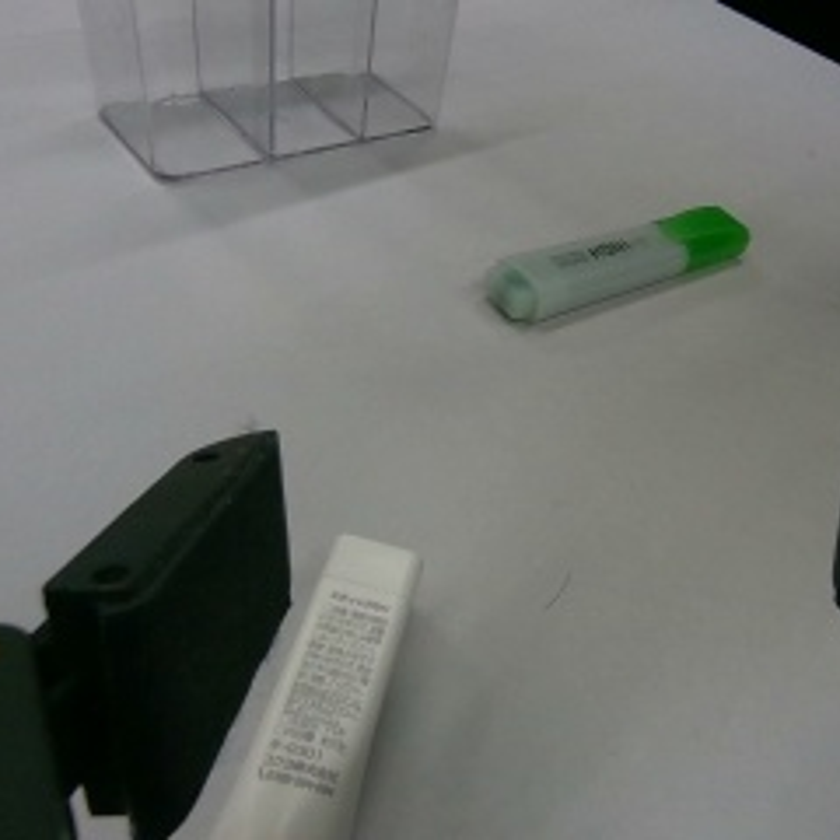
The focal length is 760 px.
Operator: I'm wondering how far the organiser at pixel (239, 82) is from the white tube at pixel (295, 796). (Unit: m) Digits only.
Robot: 0.231
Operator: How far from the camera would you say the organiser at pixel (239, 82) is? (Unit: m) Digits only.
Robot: 0.260
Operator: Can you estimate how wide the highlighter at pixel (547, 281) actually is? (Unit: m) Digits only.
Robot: 0.023
